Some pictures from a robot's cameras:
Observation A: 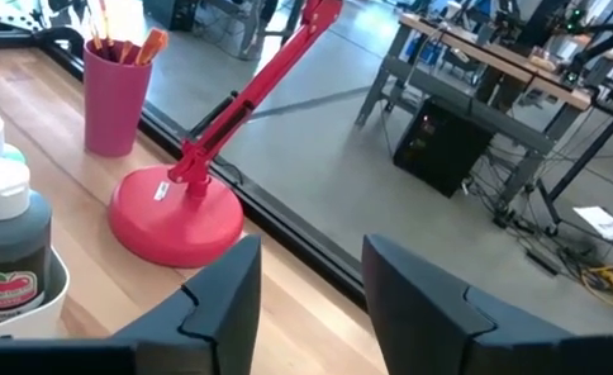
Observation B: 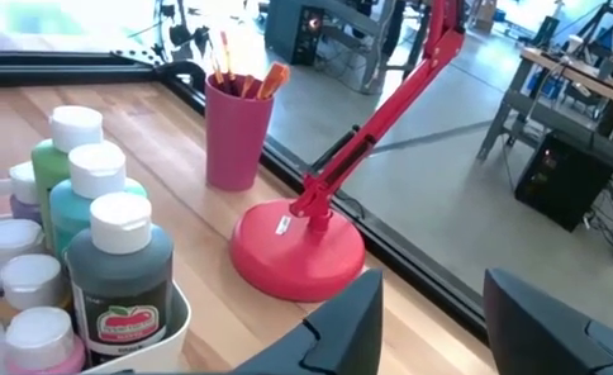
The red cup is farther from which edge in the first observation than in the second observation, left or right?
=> right
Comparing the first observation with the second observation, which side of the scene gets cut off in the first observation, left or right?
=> left
